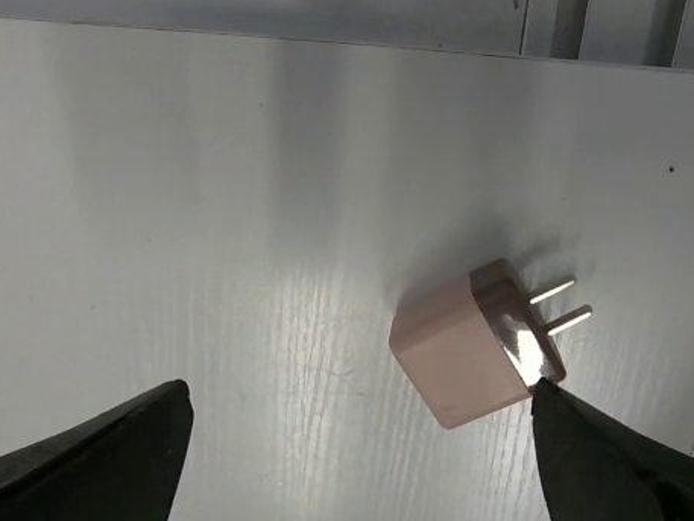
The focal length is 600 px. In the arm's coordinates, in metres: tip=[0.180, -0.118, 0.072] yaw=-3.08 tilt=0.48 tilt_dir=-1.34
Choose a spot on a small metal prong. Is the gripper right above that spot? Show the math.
Small metal prong: pixel (582, 312)
Spot straight below the gripper: (384, 301)
Offset right in the image ≈ 0.068 m
Offset up in the image ≈ -0.002 m
Image right, in the arm's axes = (cos(yaw), sin(yaw)) = (cos(-3.08), sin(-3.08)) = (-0.998, -0.062)
Image up, in the arm's axes = (-sin(yaw), cos(yaw)) = (0.062, -0.998)
Move = offset right × image right + offset up × image up = 0.068 × (-0.998, -0.062) + (-0.002) × (0.062, -0.998) = (-0.068, -0.002) m
Goal = tip + move = (0.180, -0.118) + (-0.068, -0.002) = (0.112, -0.120) m
Distance to move = √((-0.068)² + (-0.002)²) = 0.068 m
Lined up (within 0.02 m)? 0.068 ≥ 0.02, so no
